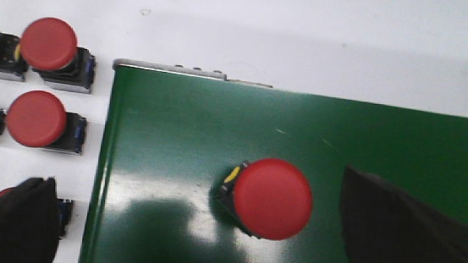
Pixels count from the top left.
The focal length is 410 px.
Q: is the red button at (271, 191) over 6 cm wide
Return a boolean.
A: False
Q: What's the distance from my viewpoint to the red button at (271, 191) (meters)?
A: It's about 0.189 m away.
